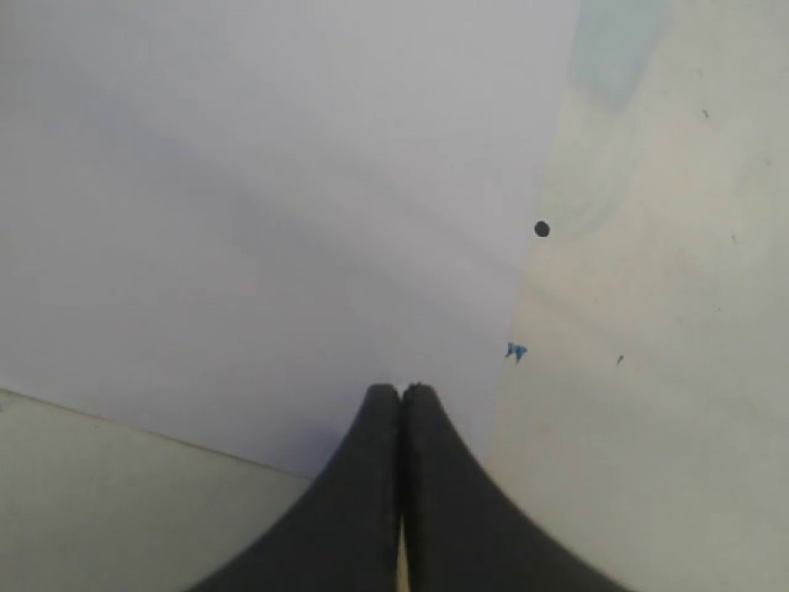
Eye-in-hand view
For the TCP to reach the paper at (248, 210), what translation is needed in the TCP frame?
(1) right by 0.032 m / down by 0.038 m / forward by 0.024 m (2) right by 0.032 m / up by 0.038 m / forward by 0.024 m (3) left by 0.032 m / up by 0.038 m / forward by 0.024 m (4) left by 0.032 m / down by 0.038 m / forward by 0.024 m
3
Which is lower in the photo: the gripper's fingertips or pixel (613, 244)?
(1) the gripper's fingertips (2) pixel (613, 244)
1
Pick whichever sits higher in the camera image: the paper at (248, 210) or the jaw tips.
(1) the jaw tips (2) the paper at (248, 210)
2
